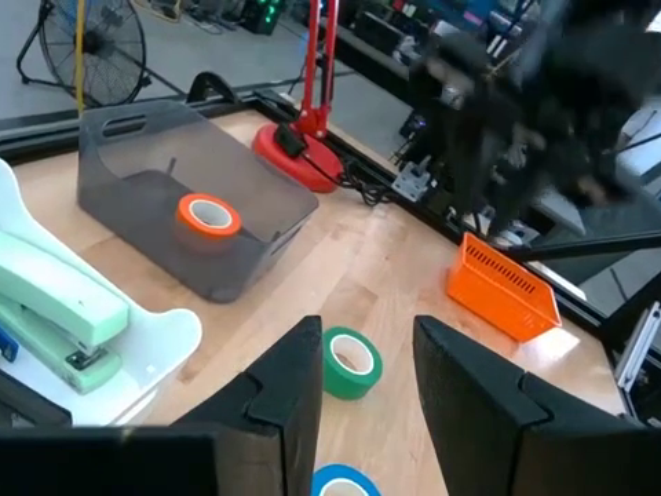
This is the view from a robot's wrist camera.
Euclidean distance pixel [90, 420] to the pale green stapler seen at [39, 292]:
8.1 cm
pixel [382, 43] depth (from camera):
104.3 cm
the grey bin seen at [130, 186] depth from viewpoint:
36.2 cm
depth reading for pixel [470, 292]:
59.2 cm
viewer distance to pixel [109, 112]:
39.3 cm
the pale green stapler seen at [39, 292] depth value:
25.4 cm
depth of pixel [90, 420]:
25.9 cm
pixel [382, 43] distance from the grey bin seen at [130, 186]:
85.2 cm
